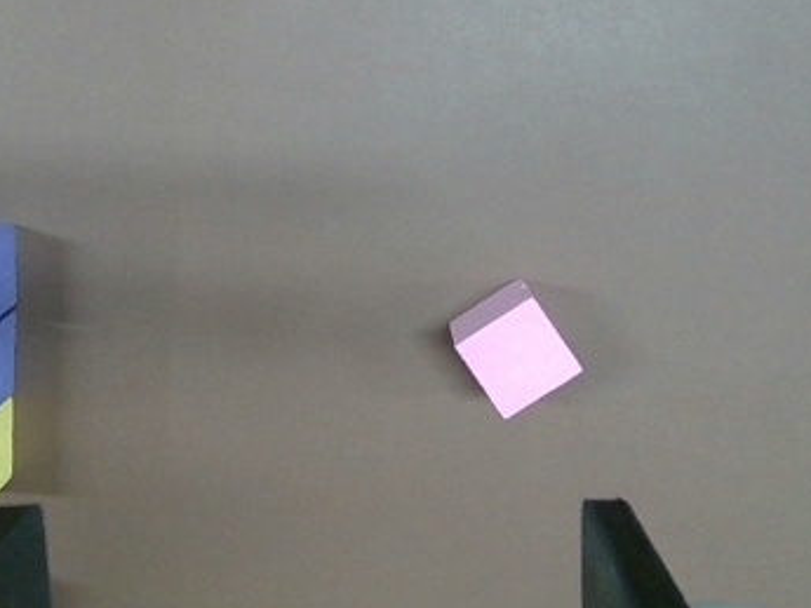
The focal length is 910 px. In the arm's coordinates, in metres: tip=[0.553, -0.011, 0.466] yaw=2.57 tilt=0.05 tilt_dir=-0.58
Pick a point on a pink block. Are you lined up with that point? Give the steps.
Pink block: pixel (508, 343)
Going straight down, the gripper lands at: (386, 190)
Error right in the image: about 0.078 m
Error up in the image: about -0.091 m
Image right, in the arm's axes = (cos(yaw), sin(yaw)) = (cos(2.57), sin(2.57)) = (-0.841, 0.541)
Image up, in the arm's axes = (-sin(yaw), cos(yaw)) = (-0.541, -0.841)
Move = error right * image right + error up * image up = 0.078 * (-0.841, 0.541) + (-0.091) * (-0.541, -0.841) = (-0.016, 0.119) m
Target = tip + move = (0.553, -0.011) + (-0.016, 0.119) = (0.537, 0.108) m
Length of the move = sqrt((-0.016)^2 + 0.119^2) = 0.120 m
Lined up (within 0.02 m)? 0.120 >= 0.02, so no
